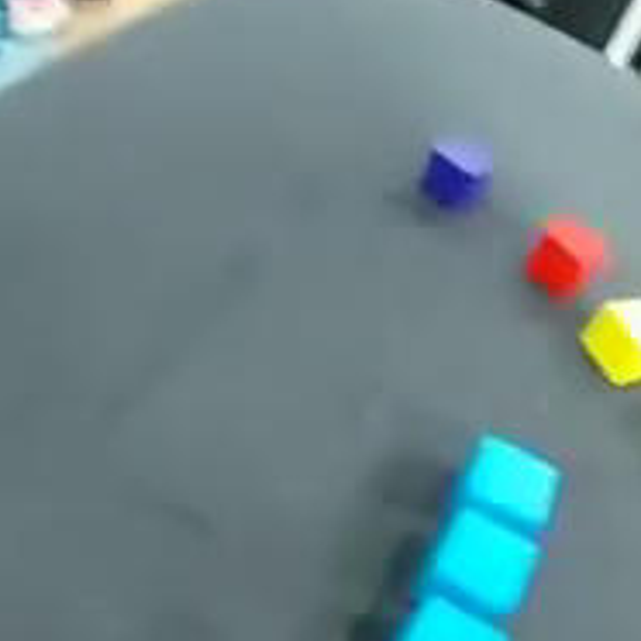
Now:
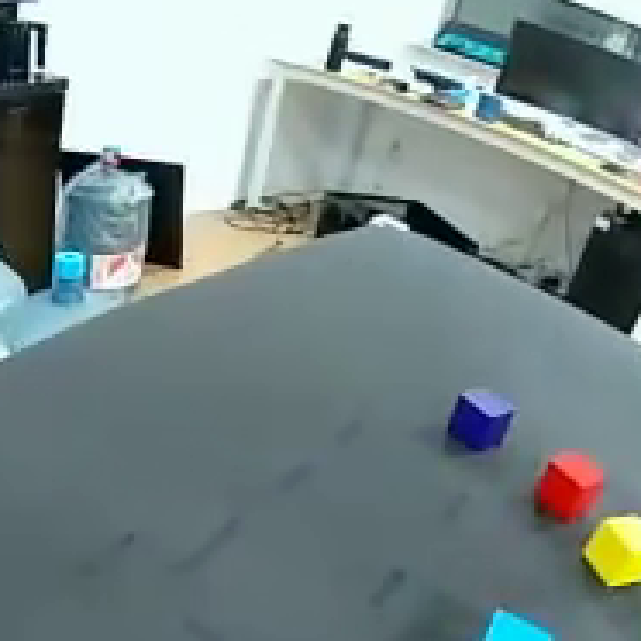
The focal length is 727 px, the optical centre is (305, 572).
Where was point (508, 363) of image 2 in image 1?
[482, 104]
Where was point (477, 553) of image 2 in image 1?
[460, 350]
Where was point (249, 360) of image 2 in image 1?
[179, 124]
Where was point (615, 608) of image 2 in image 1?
[619, 409]
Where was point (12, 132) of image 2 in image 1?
out of view
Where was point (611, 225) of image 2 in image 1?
out of view
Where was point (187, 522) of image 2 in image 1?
[117, 349]
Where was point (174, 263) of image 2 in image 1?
out of view
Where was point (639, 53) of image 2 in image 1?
out of view
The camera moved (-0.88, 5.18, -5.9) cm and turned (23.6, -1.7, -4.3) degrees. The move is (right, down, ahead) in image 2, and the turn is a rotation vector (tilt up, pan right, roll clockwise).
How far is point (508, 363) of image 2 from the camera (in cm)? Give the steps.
Same point in image 1: (482, 104)
Lens distortion: too large to triangulate
Estimated depth ≈ 59.6 cm
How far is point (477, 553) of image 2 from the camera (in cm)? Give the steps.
Same point in image 1: (460, 350)
Lens distortion: too large to triangulate
Estimated depth ≈ 40.6 cm
